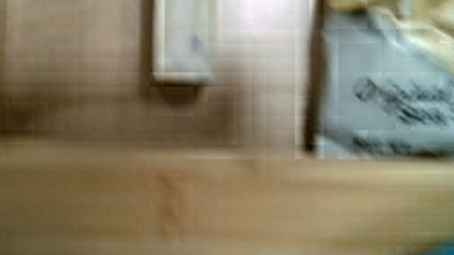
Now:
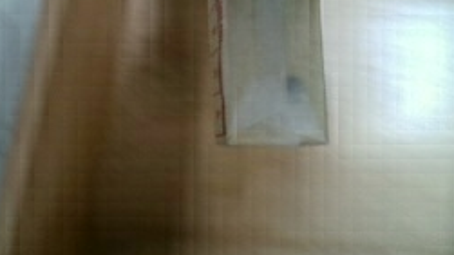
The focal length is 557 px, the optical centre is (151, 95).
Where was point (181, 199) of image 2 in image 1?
[83, 63]
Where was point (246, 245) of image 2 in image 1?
[140, 94]
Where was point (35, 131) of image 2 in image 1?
out of view
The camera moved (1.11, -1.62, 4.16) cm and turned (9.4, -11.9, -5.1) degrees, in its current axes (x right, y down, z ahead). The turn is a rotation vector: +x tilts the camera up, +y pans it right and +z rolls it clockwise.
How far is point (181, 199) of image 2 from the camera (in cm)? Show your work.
Match in image 1: (83, 63)
Lens distortion: small
Without the rotation = (83, 63) rotated by (-9.4, 11.9, 5.1) degrees = (198, 154)
Disparity in y = 154 - 199 = -45 px
Pixels from centre = 154 - 95 = 59 px
Depth = (focal length × move down - pixels from centre × move ahead) / disparity = (557 × (-1.62) - 59 × 4.16) / (-45) = (-902.34 - 245.44) / (-45) = -1147.78 / (-45) = 25.5 cm
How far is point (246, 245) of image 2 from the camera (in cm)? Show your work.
Match in image 1: (140, 94)
Lens distortion: small
Without the rotation = (140, 94) rotated by (-9.4, 11.9, 5.1) degrees = (254, 191)
Disparity in y = 191 - 245 = -54 px
Pixels from centre = 191 - 95 = 96 px
Depth = (focal length × move down - pixels from centre × move ahead) / disparity = (557 × (-1.62) - 96 × 4.16) / (-54) = (-902.34 - 399.36) / (-54) = -1301.7 / (-54) = 24.1 cm
